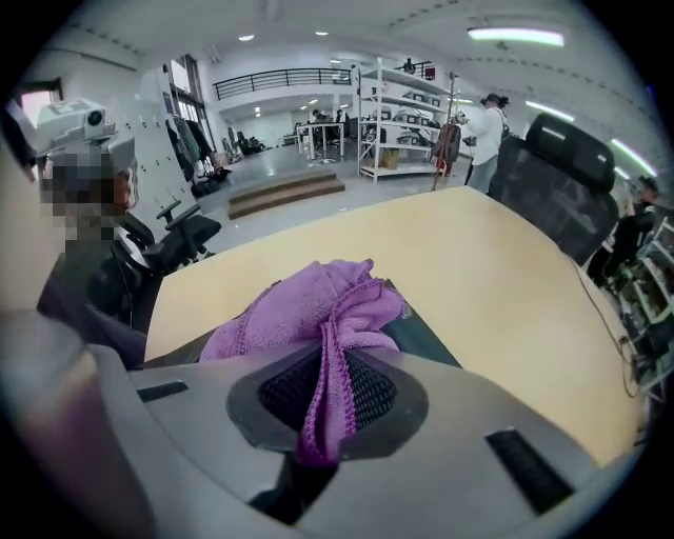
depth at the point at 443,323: 0.166 m.
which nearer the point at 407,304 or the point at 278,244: The point at 407,304.
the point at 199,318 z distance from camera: 0.188 m.
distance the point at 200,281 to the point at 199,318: 0.080 m.
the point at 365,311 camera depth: 0.113 m.
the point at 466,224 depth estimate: 0.308 m.
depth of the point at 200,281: 0.237 m.
